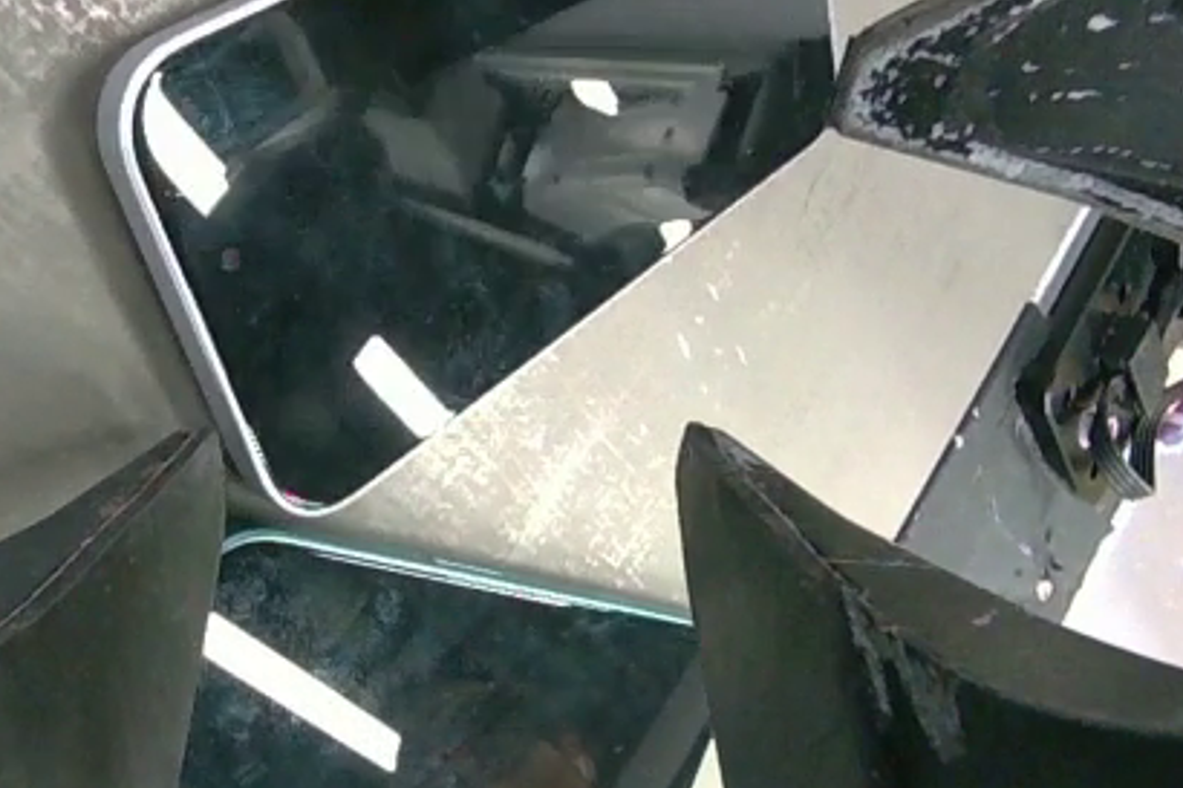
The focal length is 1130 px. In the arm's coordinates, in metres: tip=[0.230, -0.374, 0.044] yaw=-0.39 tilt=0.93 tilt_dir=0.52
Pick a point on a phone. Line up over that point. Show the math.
Phone: at (396, 165)
Going straight down, the gripper lands at: (362, 426)
Gap right in the image ≈ 0.006 m
Gap up in the image ≈ 0.038 m
Image right, in the arm's axes = (cos(yaw), sin(yaw)) = (cos(-0.39), sin(-0.39)) = (0.925, -0.380)
Image up, in the arm's axes = (-sin(yaw), cos(yaw)) = (0.380, 0.925)
Move = gap right × image right + gap up × image up = 0.006 × (0.925, -0.380) + 0.038 × (0.380, 0.925) = (0.020, 0.033) m
Goal = tip + move = (0.230, -0.374) + (0.020, 0.033) = (0.250, -0.341) m
Distance to move = √(0.020² + 0.033²) = 0.039 m
Lined up to begin with (within 0.02 m)? 0.039 ≥ 0.02, so no
